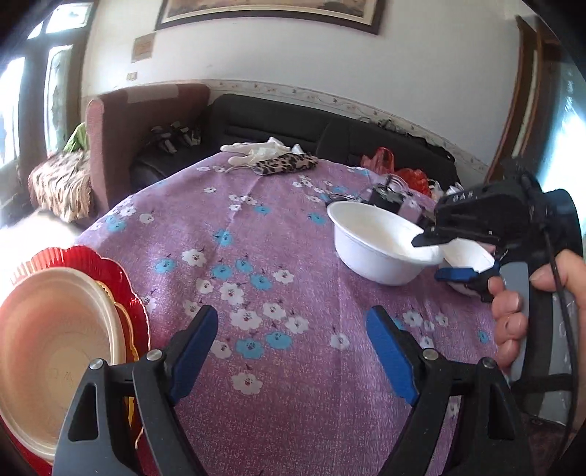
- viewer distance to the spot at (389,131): 1274 millimeters.
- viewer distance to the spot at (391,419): 129 millimeters.
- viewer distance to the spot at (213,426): 108 millimeters.
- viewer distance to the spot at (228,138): 1323 millimeters.
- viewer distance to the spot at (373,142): 1232 millimeters.
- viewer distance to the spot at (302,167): 494 millimeters.
